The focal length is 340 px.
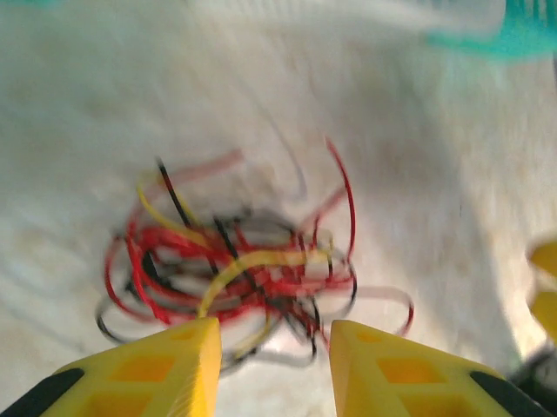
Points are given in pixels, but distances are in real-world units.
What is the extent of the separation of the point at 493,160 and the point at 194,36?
40.2cm

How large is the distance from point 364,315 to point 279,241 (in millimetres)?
113

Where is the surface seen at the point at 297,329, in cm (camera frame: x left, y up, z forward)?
(-2.0, -9.5, 27.3)

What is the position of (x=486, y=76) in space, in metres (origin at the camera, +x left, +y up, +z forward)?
(-0.283, 0.179, 0.449)

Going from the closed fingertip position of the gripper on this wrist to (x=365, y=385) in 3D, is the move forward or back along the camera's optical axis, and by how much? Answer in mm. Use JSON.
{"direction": "back", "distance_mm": 33}

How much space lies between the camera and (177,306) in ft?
0.709

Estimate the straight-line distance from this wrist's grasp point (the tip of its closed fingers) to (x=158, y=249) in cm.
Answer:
14.5

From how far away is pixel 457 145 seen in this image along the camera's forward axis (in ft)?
1.327

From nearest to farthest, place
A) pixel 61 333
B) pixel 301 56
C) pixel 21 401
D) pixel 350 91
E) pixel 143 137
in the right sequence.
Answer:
pixel 21 401 < pixel 61 333 < pixel 143 137 < pixel 301 56 < pixel 350 91

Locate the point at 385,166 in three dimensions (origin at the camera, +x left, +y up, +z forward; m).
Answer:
(-0.111, 0.045, 0.338)

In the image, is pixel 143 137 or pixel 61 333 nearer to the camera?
pixel 61 333

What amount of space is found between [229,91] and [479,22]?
0.190 meters

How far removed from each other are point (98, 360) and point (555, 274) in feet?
0.766

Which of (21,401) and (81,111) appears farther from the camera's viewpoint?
(81,111)

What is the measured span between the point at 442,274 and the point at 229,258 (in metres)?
0.264

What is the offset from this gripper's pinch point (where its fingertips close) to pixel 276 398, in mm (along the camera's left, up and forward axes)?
(-2, -109, 166)

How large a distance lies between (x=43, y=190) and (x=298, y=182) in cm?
17.7

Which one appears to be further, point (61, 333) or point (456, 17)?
point (456, 17)

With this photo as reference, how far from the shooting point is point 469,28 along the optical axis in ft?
0.789

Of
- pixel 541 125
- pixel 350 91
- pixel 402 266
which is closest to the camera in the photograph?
pixel 350 91

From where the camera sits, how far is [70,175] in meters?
0.201

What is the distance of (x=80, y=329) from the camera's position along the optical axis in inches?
7.80

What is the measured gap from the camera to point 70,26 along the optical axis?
0.206 m

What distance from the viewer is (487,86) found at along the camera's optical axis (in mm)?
450

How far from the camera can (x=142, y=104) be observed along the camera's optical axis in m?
0.224

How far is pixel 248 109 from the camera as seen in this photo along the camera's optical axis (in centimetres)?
26.5

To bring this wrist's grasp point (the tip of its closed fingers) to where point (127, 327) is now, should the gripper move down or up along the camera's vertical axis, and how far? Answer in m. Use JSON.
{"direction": "down", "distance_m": 0.038}
